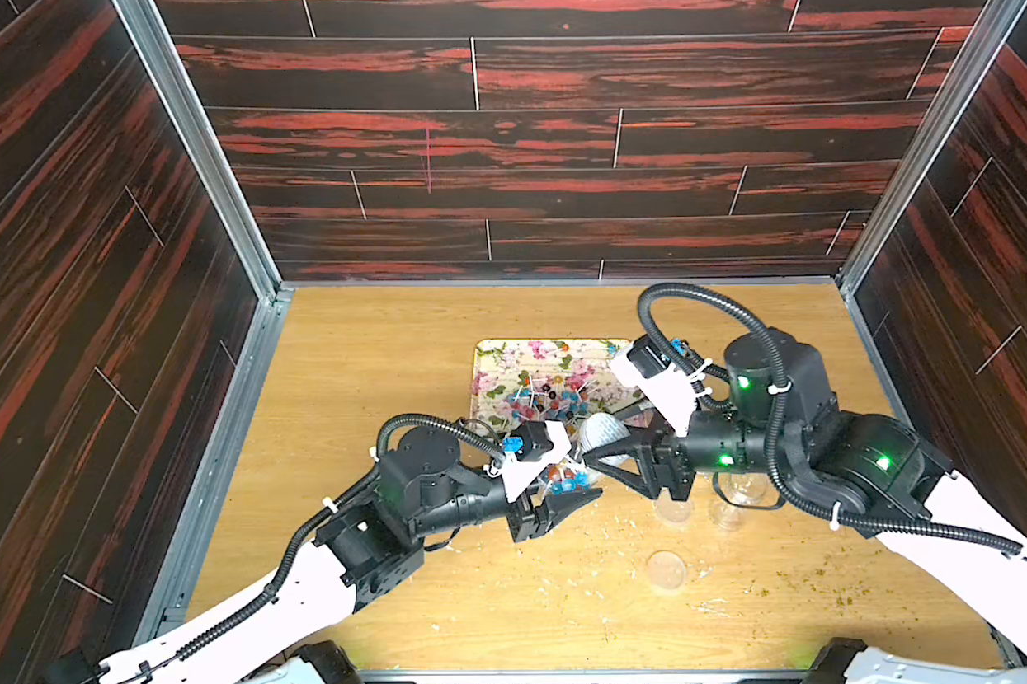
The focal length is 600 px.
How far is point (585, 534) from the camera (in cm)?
89.9
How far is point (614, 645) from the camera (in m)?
0.806
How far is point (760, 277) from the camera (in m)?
1.223
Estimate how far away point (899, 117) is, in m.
0.975
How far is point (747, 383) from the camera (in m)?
0.463
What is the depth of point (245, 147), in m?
0.995
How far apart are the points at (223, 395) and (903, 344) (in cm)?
123.2
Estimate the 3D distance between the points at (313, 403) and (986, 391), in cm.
105.2
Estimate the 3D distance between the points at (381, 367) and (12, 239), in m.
0.555
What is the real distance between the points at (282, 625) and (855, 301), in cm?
119.4
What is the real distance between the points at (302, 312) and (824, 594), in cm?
101.7
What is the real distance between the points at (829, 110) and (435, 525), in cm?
86.6
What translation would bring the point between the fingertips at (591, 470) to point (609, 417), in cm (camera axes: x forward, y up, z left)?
-4.2, 6.4, -1.4
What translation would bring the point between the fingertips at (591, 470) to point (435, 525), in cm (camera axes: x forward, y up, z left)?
-7.5, -3.7, 16.0
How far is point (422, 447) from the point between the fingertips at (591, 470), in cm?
20.7
